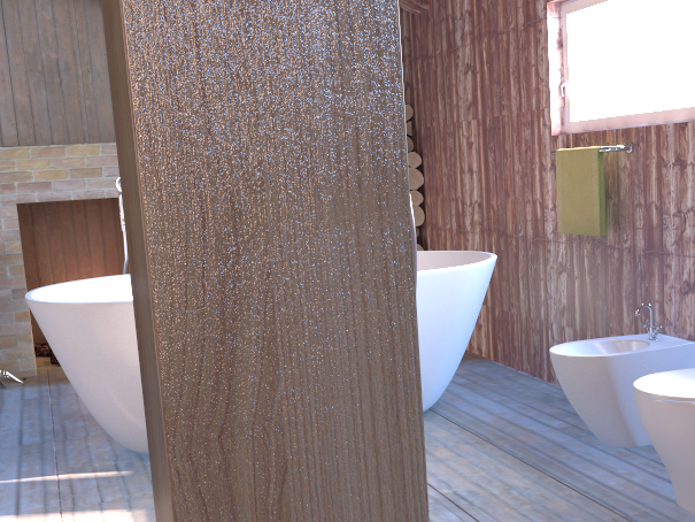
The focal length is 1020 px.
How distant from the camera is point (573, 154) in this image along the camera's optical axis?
424 centimetres

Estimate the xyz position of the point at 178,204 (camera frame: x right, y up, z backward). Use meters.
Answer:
(-0.15, 0.05, -0.95)

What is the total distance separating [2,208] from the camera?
19.3 feet

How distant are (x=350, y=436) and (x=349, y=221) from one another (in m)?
0.21

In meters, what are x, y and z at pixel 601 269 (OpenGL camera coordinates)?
(1.08, -0.03, -4.28)

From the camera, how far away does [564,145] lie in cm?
451

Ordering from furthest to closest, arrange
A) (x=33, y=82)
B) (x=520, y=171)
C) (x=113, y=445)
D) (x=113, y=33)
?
(x=33, y=82)
(x=520, y=171)
(x=113, y=445)
(x=113, y=33)

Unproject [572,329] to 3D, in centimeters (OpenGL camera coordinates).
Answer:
(103, -31, -457)

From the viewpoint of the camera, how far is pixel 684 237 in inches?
144

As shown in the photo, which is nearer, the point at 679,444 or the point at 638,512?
the point at 679,444

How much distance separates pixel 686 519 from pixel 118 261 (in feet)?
17.5

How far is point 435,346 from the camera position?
4146 millimetres

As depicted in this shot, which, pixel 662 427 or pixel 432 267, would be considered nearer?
pixel 662 427

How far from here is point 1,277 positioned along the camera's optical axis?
592 centimetres

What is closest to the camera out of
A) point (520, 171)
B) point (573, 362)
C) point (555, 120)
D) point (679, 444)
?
point (679, 444)

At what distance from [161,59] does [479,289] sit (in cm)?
341

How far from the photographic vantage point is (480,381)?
497 cm

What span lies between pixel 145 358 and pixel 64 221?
6.49m

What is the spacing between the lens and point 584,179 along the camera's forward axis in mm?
4167

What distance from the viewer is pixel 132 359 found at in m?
3.74

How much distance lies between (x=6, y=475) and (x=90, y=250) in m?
3.61

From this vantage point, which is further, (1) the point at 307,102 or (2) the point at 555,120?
(2) the point at 555,120

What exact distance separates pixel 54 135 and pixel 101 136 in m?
0.26
